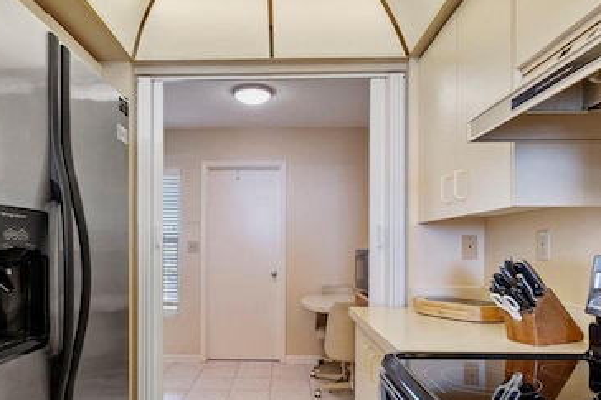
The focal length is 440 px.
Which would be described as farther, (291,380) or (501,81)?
(291,380)

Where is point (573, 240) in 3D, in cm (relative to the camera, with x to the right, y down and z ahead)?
(90, 14, 154)

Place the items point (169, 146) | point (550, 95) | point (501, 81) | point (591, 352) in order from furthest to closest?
point (169, 146) → point (501, 81) → point (591, 352) → point (550, 95)

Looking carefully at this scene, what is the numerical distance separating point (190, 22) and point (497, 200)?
5.04 ft

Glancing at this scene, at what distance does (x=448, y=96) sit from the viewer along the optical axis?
1838mm

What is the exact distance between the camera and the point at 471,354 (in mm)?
1217

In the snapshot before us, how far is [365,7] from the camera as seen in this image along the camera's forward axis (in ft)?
6.96

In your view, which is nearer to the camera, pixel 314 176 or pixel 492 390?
pixel 492 390

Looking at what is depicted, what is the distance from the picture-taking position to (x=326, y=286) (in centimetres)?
443

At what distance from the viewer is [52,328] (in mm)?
988

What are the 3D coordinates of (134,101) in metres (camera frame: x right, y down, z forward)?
(-0.82, -0.47, 2.17)

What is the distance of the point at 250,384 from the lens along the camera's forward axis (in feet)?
11.9

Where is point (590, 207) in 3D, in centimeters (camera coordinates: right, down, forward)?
(88, 3, 144)

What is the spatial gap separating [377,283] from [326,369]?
2.07m

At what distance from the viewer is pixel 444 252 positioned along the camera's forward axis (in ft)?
7.02

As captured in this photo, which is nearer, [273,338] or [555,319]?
[555,319]

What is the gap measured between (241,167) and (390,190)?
2556 mm

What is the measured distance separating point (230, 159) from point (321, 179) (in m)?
0.93

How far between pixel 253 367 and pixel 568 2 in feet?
12.4

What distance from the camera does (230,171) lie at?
4517 mm

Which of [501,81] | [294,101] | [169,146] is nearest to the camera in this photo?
[501,81]

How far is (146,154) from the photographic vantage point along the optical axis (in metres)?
2.13

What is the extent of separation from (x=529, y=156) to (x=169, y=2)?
1.64 metres
